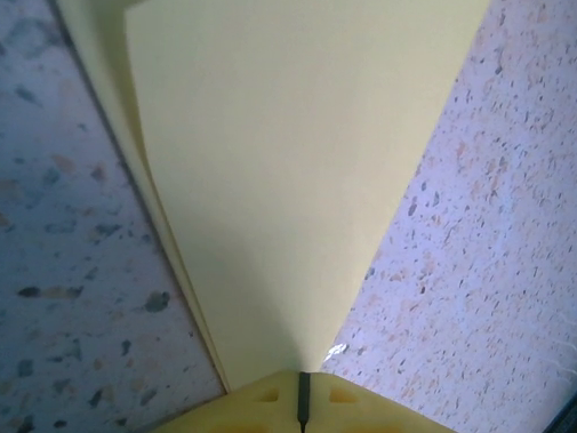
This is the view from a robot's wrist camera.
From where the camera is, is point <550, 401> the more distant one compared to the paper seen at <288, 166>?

Yes

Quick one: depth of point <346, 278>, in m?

About 0.096 m

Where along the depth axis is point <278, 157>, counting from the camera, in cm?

About 7.6 cm

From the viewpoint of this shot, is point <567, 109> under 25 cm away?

Yes

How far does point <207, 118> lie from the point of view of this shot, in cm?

About 6.3 cm

